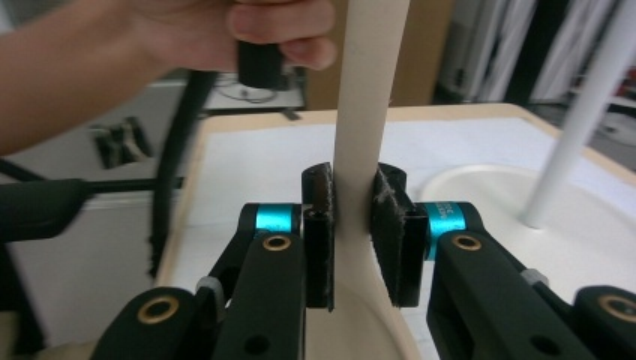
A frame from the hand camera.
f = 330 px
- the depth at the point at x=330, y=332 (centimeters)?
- 22 cm.
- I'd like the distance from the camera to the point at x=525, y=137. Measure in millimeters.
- It's 487 mm away.
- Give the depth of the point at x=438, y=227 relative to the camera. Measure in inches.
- Its depth is about 3 in.
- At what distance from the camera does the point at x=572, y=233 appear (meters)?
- It's about 0.30 m away.
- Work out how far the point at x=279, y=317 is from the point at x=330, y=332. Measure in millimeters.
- I'd say 190 mm.
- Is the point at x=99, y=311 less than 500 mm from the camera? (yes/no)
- No.
